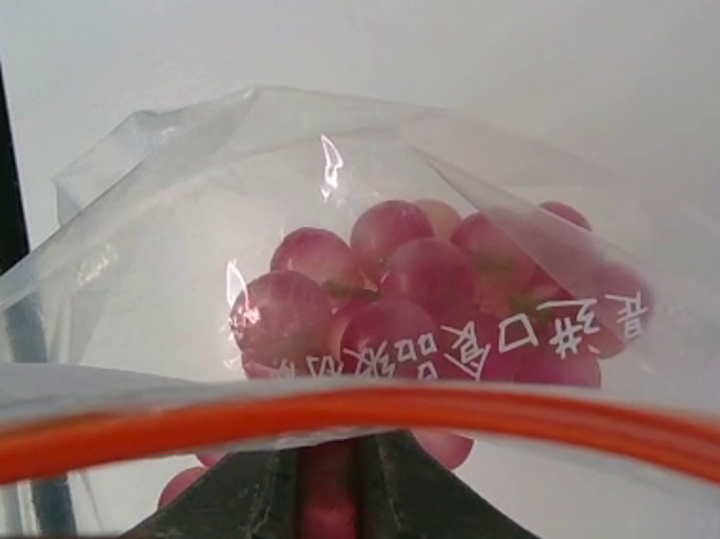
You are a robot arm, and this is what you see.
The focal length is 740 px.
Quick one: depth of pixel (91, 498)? 34.0 centimetres.
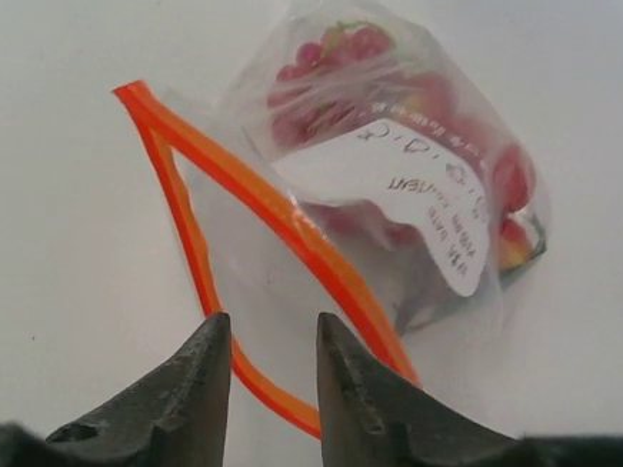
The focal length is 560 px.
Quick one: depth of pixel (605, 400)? 44.1 centimetres.
